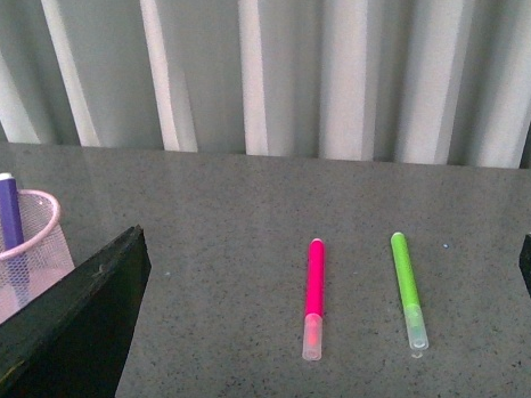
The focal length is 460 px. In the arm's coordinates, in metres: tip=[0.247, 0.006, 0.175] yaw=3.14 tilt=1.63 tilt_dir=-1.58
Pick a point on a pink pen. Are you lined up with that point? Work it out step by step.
Pink pen: pixel (316, 310)
Where the gripper would land, going straight down: below the picture
Offset right in the picture ≈ 0.009 m
Offset up in the picture ≈ 0.214 m
Picture right, in the arm's axes = (cos(yaw), sin(yaw)) = (cos(3.14), sin(3.14)) = (-1.000, 0.002)
Picture up, in the arm's axes = (-sin(yaw), cos(yaw)) = (-0.002, -1.000)
Move = offset right · picture right + offset up · picture up = 0.009 · (-1.000, 0.002) + 0.214 · (-0.002, -1.000) = (-0.009, -0.214) m
New position = tip + move = (0.247, 0.006) + (-0.009, -0.214) = (0.238, -0.208) m
Distance to move = √((-0.009)² + (-0.214)²) = 0.214 m
Lined up (within 0.02 m)? 0.214 ≥ 0.02, so no
